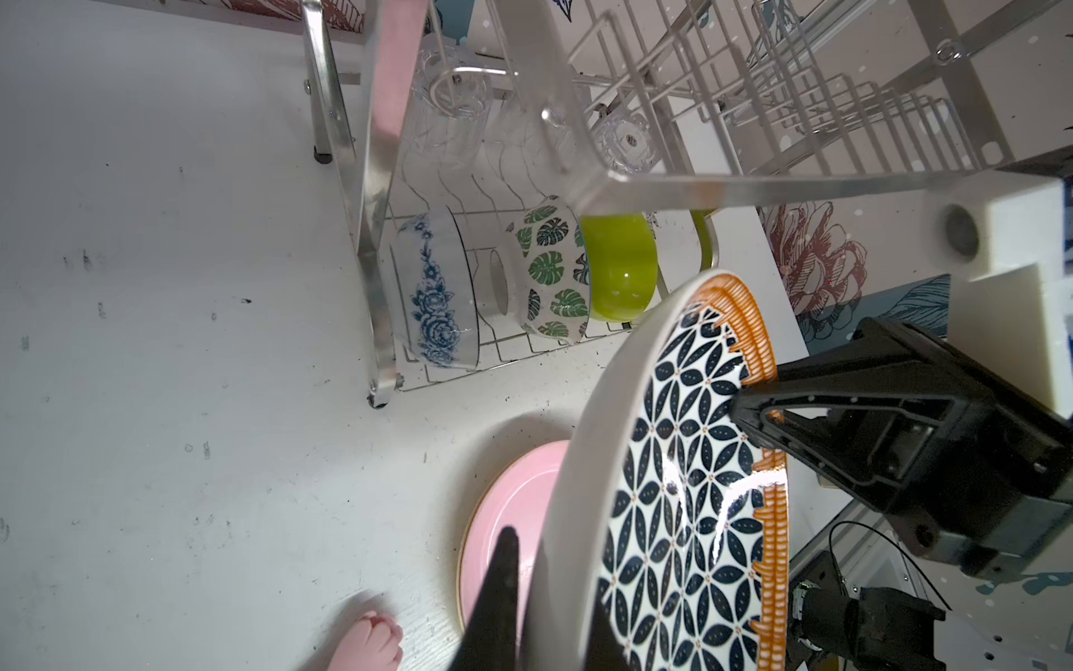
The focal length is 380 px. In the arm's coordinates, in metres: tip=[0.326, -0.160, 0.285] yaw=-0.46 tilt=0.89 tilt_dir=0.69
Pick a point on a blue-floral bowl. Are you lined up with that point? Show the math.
Blue-floral bowl: at (432, 297)
Where the gripper would land if lowered straight down: (384, 488)
Offset right in the picture ~ -0.003 m
Offset up in the picture ~ 0.110 m
Picture right, in the arm's axes = (cos(yaw), sin(yaw)) = (cos(-0.46), sin(-0.46)) = (0.896, -0.444)
Picture up, in the arm's axes = (-sin(yaw), cos(yaw)) = (0.444, 0.896)
Move = offset right * picture right + offset up * picture up = -0.003 * (0.896, -0.444) + 0.110 * (0.444, 0.896) = (0.046, 0.100) m
New position = tip + move = (0.326, -0.160) + (0.046, 0.100) = (0.372, -0.060) m
Length of the move = sqrt(0.046**2 + 0.100**2) = 0.110 m
Lined up (within 0.02 m)? 0.110 >= 0.02, so no
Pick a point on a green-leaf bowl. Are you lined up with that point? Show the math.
Green-leaf bowl: at (552, 273)
Where the gripper would land if lowered straight down: (384, 488)
Offset right in the picture ~ 0.083 m
Offset up in the picture ~ 0.144 m
Picture right, in the arm's axes = (cos(yaw), sin(yaw)) = (cos(-0.46), sin(-0.46)) = (0.896, -0.444)
Picture up, in the arm's axes = (-sin(yaw), cos(yaw)) = (0.444, 0.896)
Move = offset right * picture right + offset up * picture up = 0.083 * (0.896, -0.444) + 0.144 * (0.444, 0.896) = (0.138, 0.092) m
New position = tip + move = (0.326, -0.160) + (0.138, 0.092) = (0.464, -0.068) m
Length of the move = sqrt(0.138**2 + 0.092**2) = 0.166 m
Lined up (within 0.02 m)? 0.166 >= 0.02, so no
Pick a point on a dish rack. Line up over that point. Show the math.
Dish rack: at (372, 232)
Where the gripper would land if lowered straight down: (384, 488)
Offset right in the picture ~ -0.042 m
Offset up in the picture ~ 0.125 m
Picture right, in the arm's axes = (cos(yaw), sin(yaw)) = (cos(-0.46), sin(-0.46)) = (0.896, -0.444)
Picture up, in the arm's axes = (-sin(yaw), cos(yaw)) = (0.444, 0.896)
Move = offset right * picture right + offset up * picture up = -0.042 * (0.896, -0.444) + 0.125 * (0.444, 0.896) = (0.018, 0.131) m
New position = tip + move = (0.326, -0.160) + (0.018, 0.131) = (0.344, -0.029) m
Length of the move = sqrt(0.018**2 + 0.131**2) = 0.132 m
Lined up already (within 0.02 m)? 0.132 >= 0.02, so no
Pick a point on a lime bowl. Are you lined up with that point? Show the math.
Lime bowl: at (618, 267)
Where the gripper would land if lowered straight down: (384, 488)
Offset right in the picture ~ 0.153 m
Offset up in the picture ~ 0.166 m
Picture right, in the arm's axes = (cos(yaw), sin(yaw)) = (cos(-0.46), sin(-0.46)) = (0.896, -0.444)
Picture up, in the arm's axes = (-sin(yaw), cos(yaw)) = (0.444, 0.896)
Move = offset right * picture right + offset up * picture up = 0.153 * (0.896, -0.444) + 0.166 * (0.444, 0.896) = (0.211, 0.081) m
New position = tip + move = (0.326, -0.160) + (0.211, 0.081) = (0.537, -0.079) m
Length of the move = sqrt(0.211**2 + 0.081**2) = 0.226 m
Lined up (within 0.02 m)? 0.226 >= 0.02, so no
